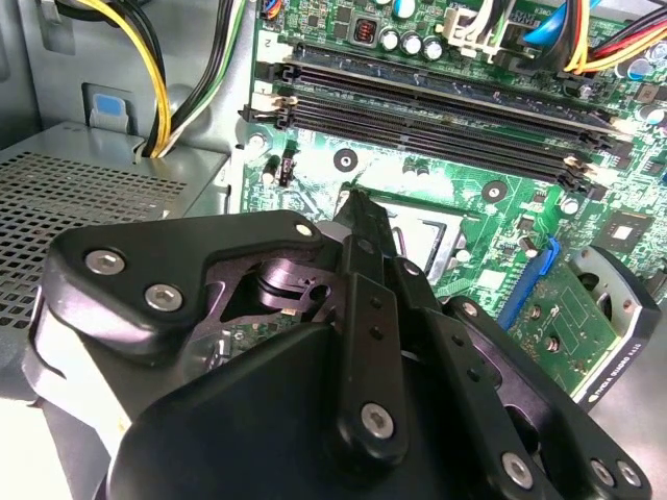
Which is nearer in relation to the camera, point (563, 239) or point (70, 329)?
point (70, 329)

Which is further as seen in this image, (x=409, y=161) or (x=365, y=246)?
(x=409, y=161)

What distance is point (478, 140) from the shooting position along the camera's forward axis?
18.9 cm

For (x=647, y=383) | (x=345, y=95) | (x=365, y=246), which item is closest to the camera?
(x=365, y=246)

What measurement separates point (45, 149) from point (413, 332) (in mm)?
178

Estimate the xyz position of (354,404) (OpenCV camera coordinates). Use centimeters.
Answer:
(0.4, 2.6, 6.7)

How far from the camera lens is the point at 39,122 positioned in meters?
0.212

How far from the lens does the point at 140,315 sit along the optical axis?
66 mm

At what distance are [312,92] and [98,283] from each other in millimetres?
141

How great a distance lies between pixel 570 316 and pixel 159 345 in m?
0.181

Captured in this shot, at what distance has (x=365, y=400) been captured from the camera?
0.225ft

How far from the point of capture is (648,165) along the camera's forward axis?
0.190 meters

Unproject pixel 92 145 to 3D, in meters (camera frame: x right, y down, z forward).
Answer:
(-0.113, -0.048, 0.193)

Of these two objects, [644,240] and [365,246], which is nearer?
[365,246]

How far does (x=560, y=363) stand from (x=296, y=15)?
0.190 metres

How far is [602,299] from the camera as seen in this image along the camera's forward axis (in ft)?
0.571

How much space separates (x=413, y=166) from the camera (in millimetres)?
200

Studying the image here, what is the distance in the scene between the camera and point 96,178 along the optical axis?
170 millimetres

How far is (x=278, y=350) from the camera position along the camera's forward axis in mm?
80

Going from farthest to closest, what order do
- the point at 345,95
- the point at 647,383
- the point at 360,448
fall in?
the point at 647,383 → the point at 345,95 → the point at 360,448

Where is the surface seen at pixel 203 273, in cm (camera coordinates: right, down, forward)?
(-2.5, 0.5, 8.1)

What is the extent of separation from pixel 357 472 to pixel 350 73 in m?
0.132

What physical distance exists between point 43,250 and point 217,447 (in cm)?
10.6
